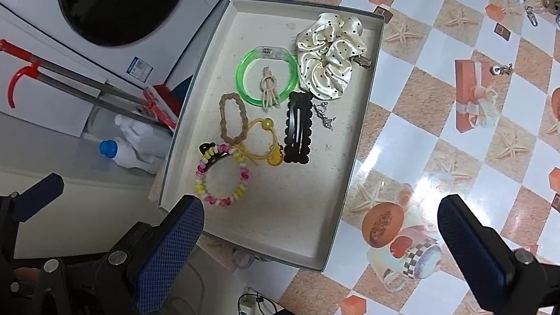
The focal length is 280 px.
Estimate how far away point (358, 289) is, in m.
0.269
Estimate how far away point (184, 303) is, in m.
0.804
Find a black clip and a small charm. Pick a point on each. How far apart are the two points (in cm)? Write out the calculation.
Black clip: at (298, 134), depth ≈ 31.0 cm
Small charm: at (501, 69), depth ≈ 30.3 cm
Difference across the image ≈ 27.4 cm
Depth difference = 31.0 - 30.3 = 0.7 cm
Straight-line distance = √(difference across the image² + depth difference²) = √(27.4² + 0.7²) = 27.4 cm
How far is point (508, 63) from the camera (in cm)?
30.6
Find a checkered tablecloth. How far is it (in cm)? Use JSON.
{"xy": [485, 136], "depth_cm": 29.0}
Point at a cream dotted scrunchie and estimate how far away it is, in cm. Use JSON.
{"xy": [332, 57], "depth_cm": 29.5}
